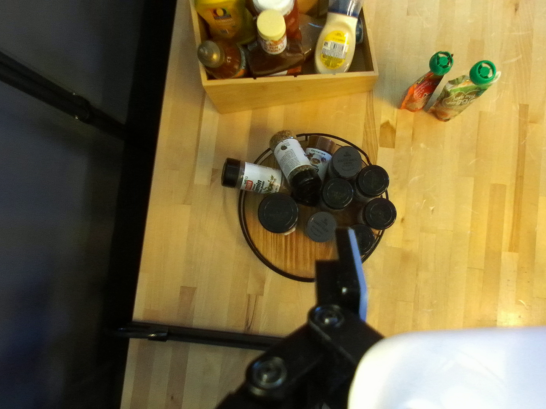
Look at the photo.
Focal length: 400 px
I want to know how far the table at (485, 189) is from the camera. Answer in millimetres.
About 659mm
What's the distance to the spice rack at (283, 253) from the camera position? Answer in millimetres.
About 662mm
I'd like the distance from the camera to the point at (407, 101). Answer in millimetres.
About 627mm
